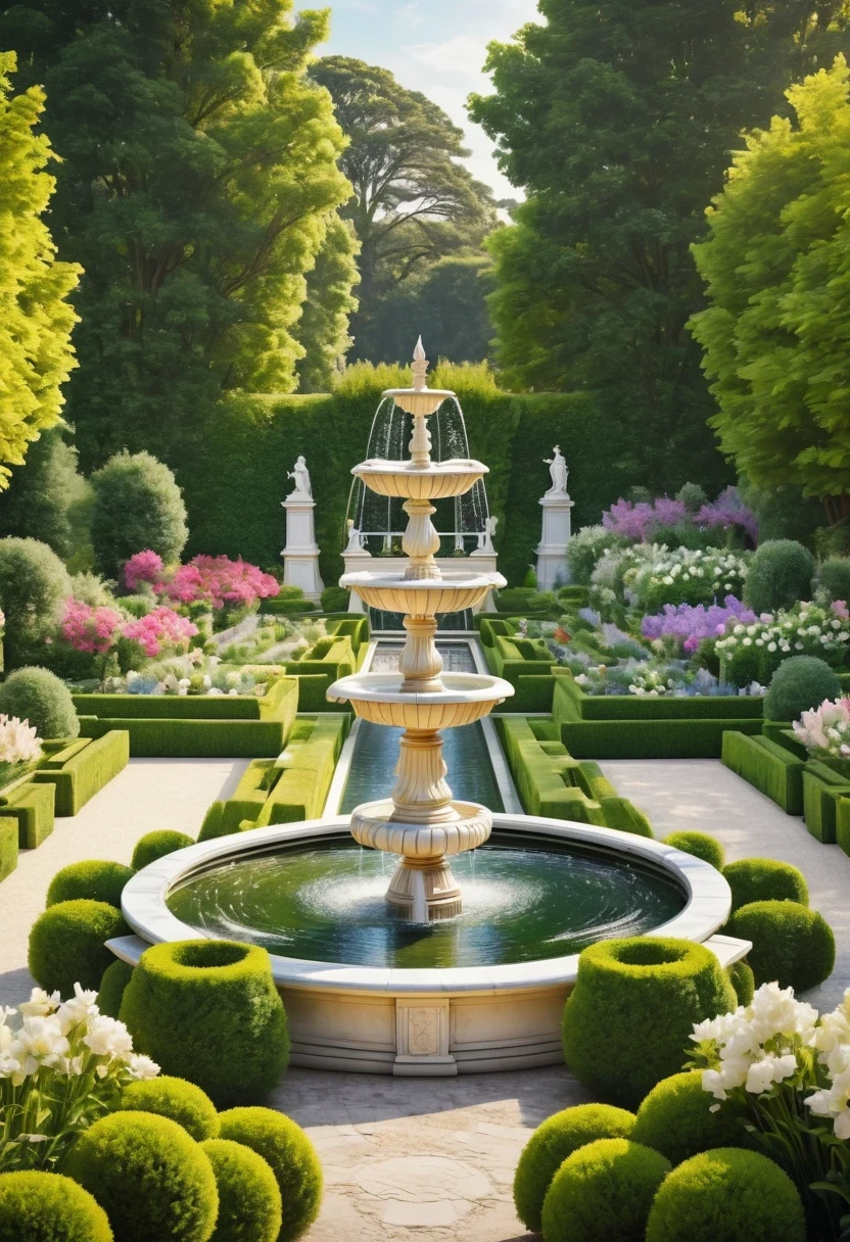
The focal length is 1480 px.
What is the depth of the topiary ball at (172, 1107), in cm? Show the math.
Opposite edges: (123, 1088), (220, 1129)
Actual span ≈ 39.7 cm
Span in the image = sqrt((220 - 123)^2 + (1129 - 1088)^2) = 105 px
Distance = focal length * actual span / span in the image = 1480 * 39.7 / 105 = 559.6 cm
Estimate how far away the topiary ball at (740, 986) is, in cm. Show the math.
Opposite edges: (735, 962), (749, 1005)
Actual span ≈ 24.6 cm
Span in the image = sqrt((749 - 735)^2 + (1005 - 962)^2) = 45 px
Distance = focal length * actual span / span in the image = 1480 * 24.6 / 45 = 809.1 cm
